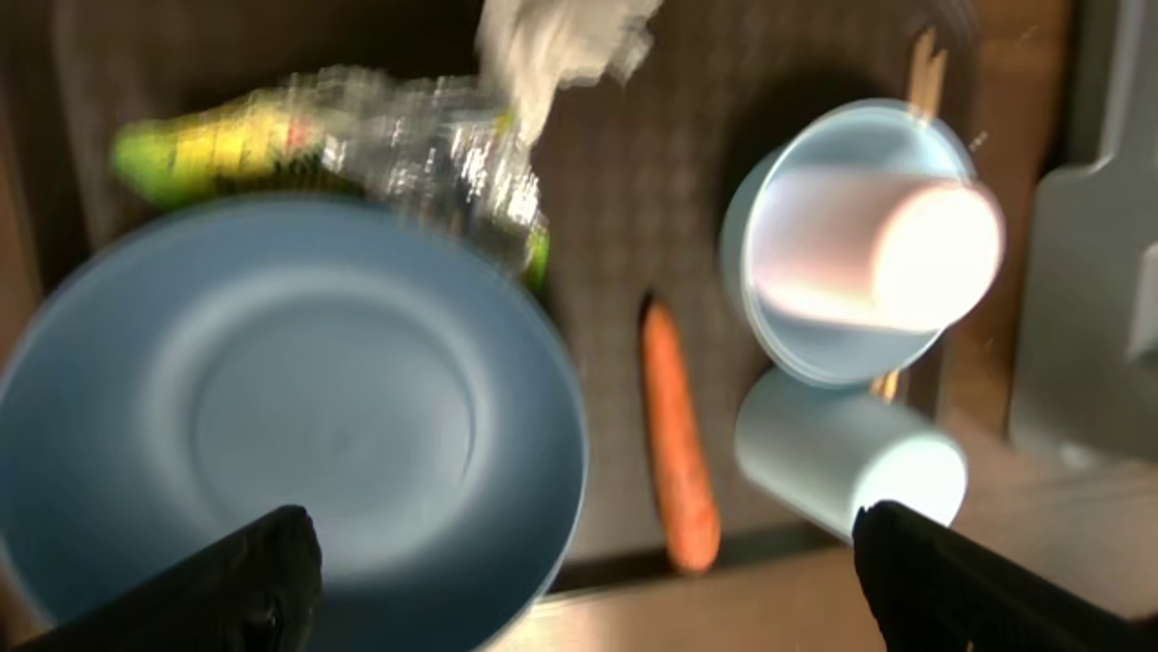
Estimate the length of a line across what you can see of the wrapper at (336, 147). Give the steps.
Real size ≈ 14.0 cm
Endpoints: (180, 116), (538, 188)
Size in pixels = sqrt((538 - 180)^2 + (188 - 116)^2) = 365 px
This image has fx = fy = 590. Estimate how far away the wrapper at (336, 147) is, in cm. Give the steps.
Depth = focal length * real size / size in pixels = 590 * 14.0 / 365 = 22.6 cm
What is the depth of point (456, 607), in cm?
25.6
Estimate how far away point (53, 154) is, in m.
0.216
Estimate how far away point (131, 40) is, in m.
0.215
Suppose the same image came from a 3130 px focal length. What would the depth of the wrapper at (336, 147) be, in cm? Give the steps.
Depth = focal length * real size / size in pixels = 3130 * 14.0 / 365 = 120.1 cm
